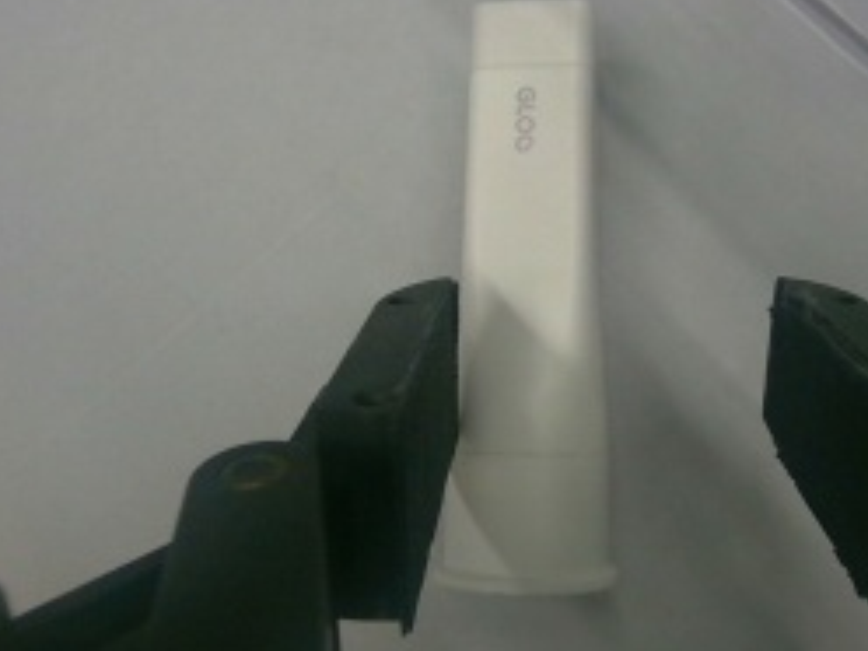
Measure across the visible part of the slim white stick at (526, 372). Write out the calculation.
Real size ≈ 9.4 cm
Edges: (526, 1), (526, 593)
Size in pixels = 593 - 1 = 592 px
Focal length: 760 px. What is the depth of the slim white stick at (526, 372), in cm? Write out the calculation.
Distance from the camera = focal length · real size / size in pixels = 760 · 9.4 / 592 = 12.1 cm
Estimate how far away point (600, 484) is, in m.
0.113
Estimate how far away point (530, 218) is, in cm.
12.1
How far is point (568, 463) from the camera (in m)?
0.112
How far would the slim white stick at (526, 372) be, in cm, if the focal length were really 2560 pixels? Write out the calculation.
Distance from the camera = focal length · real size / size in pixels = 2560 · 9.4 / 592 = 40.6 cm
